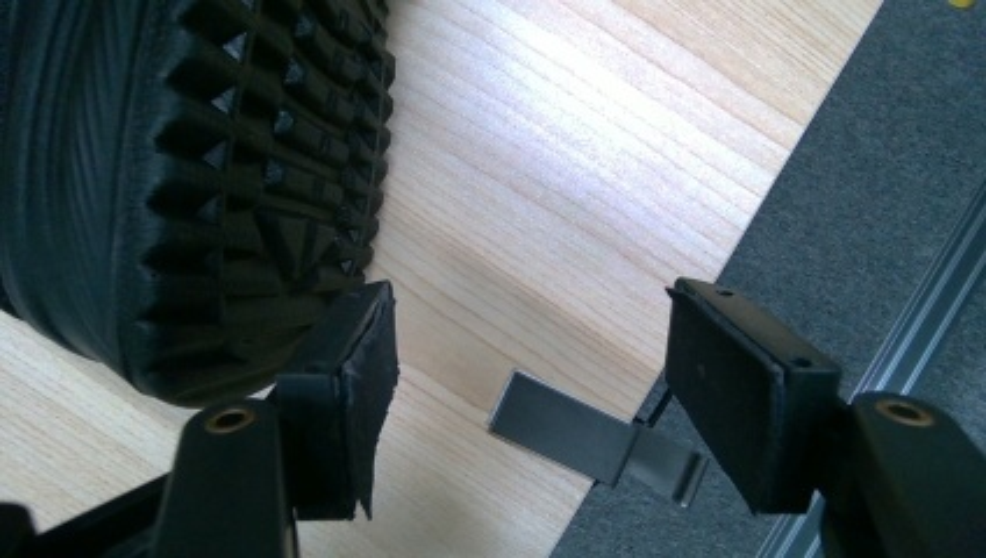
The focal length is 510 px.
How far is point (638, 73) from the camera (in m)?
0.17
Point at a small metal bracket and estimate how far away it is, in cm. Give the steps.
Pixel: (603, 447)
Endpoints: (585, 473), (609, 417)
Apparent size = sqrt((609 - 585)^2 + (473 - 417)^2) = 61 px
True size ≈ 1.9 cm
Distance = focal length * true size / apparent size = 510 * 1.9 / 61 = 15.9 cm
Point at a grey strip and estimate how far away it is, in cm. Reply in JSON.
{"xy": [954, 275], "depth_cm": 82.4}
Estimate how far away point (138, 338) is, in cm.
8.1
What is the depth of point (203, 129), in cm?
7.9
